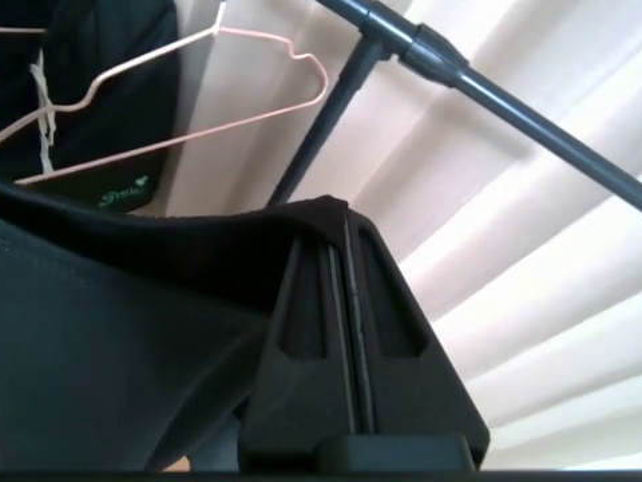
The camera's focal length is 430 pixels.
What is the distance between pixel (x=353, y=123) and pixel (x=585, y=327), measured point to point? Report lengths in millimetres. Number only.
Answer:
534
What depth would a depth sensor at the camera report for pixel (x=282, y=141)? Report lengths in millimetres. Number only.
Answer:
682
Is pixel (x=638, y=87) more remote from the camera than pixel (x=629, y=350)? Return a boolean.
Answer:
False
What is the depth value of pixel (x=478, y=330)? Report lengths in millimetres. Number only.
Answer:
853
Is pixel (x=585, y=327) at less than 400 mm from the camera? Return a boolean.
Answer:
False
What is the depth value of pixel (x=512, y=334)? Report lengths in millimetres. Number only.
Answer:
828
